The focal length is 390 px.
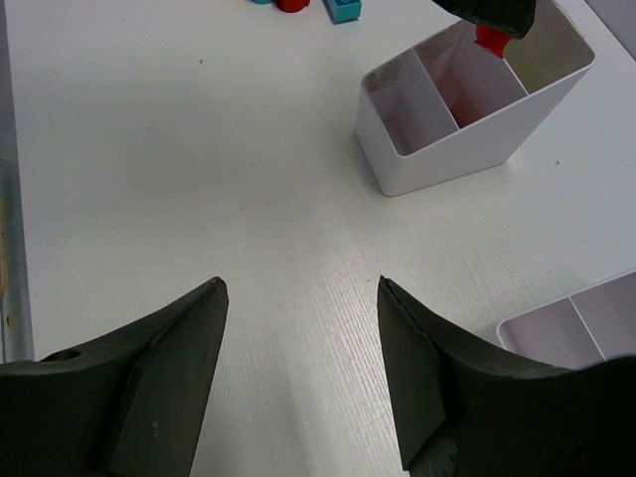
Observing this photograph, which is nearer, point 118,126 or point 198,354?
point 198,354

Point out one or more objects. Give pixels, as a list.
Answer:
- loose red brick (290, 4)
- blue brick (345, 10)

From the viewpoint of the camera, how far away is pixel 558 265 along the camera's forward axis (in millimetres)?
364

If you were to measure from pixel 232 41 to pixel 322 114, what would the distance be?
6.00 inches

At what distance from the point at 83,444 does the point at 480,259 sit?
357 mm

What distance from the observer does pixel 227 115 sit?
0.420 m

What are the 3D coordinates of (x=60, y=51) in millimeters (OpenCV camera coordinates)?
(-303, -227, 451)

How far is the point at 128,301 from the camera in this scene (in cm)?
34.4

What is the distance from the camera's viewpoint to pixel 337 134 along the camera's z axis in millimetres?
413

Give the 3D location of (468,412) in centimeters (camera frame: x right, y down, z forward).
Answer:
(2.4, 2.7, 6.3)

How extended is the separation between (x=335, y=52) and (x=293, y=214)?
21.7 cm

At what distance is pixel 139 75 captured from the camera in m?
0.439

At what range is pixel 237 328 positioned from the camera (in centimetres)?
33.7

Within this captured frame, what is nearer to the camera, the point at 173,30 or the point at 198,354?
the point at 198,354

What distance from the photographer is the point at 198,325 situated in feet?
0.378

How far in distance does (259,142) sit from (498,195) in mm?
250

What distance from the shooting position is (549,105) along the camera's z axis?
0.316 meters

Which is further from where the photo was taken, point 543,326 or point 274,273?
point 274,273
